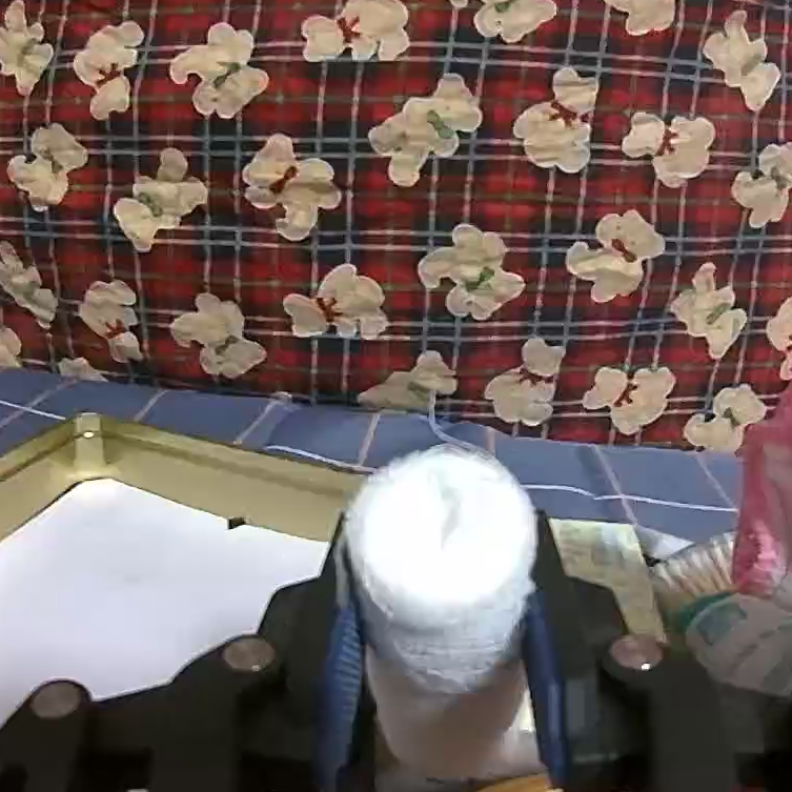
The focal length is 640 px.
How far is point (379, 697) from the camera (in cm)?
10.7
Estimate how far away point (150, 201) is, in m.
0.440
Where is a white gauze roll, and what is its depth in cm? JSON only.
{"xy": [440, 530], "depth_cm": 9.5}
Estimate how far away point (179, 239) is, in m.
0.448
